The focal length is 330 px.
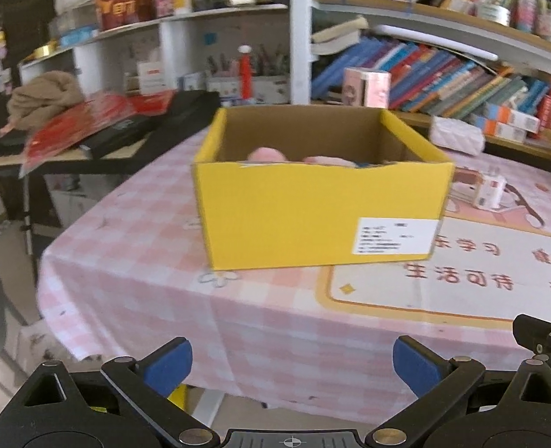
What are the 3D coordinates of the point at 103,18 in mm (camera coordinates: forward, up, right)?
(768, 643, -529)

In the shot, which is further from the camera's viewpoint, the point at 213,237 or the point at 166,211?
the point at 166,211

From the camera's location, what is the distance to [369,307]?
0.921 feet

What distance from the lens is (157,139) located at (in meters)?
0.656

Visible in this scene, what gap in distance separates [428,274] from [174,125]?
60.4cm

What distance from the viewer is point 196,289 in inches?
12.06

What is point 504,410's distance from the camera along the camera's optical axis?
0.053 m

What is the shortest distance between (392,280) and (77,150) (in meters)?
0.732

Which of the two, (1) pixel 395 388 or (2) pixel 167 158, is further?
(2) pixel 167 158

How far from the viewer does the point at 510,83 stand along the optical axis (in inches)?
24.69

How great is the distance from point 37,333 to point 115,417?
50.27 inches

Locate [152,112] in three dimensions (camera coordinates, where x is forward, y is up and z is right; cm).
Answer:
(73.6, 27.5, -29.8)

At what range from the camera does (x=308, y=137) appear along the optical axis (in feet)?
1.519

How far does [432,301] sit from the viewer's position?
28.2cm

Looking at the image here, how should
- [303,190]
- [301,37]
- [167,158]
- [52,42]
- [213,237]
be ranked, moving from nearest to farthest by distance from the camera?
[303,190]
[213,237]
[167,158]
[301,37]
[52,42]

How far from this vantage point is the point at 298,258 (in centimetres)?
32.1

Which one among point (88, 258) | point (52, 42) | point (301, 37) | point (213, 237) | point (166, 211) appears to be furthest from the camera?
point (52, 42)

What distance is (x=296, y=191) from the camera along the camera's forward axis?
28.0 centimetres

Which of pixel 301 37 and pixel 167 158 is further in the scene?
pixel 301 37

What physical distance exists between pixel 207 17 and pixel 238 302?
0.934 meters

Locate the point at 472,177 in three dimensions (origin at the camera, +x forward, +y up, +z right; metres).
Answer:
(0.529, 0.094, 0.361)

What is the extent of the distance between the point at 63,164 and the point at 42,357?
2.489 ft

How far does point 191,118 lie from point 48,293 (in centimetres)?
50.7
